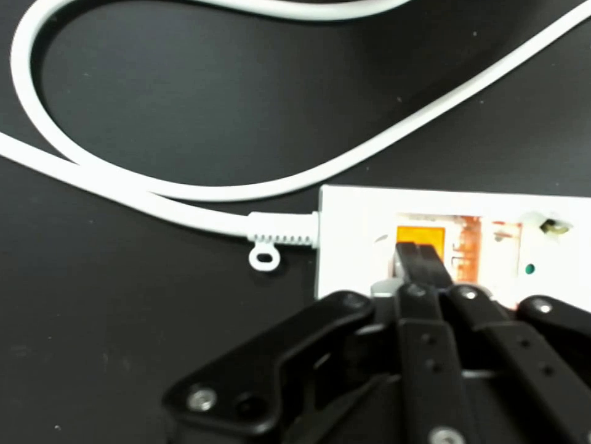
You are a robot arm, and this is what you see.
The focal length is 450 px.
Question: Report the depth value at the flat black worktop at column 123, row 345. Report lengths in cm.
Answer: 21.3

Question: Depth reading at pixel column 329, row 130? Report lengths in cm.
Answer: 20.5

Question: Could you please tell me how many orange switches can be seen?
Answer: There is one orange switch.

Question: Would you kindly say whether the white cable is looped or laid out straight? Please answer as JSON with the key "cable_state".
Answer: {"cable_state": "looped"}

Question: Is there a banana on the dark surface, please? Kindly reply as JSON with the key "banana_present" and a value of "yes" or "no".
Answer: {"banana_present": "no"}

